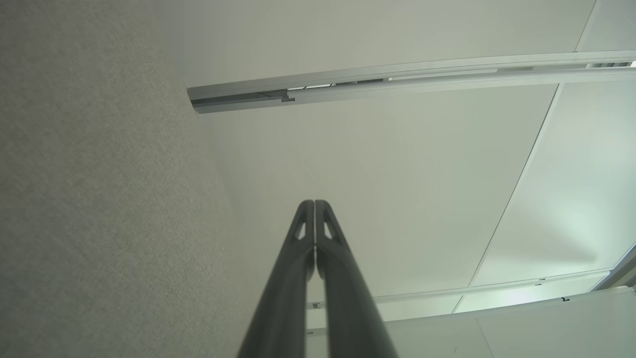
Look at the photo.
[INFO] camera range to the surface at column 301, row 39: 54.8 centimeters
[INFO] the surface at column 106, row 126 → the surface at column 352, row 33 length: 54.1 centimeters
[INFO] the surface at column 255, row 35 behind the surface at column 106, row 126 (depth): 35.4 centimeters
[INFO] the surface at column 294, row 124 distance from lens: 67.3 centimeters
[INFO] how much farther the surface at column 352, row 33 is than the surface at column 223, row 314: 19.7 centimeters
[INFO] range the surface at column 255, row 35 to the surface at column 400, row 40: 33.7 centimeters
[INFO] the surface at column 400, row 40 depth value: 56.7 centimeters
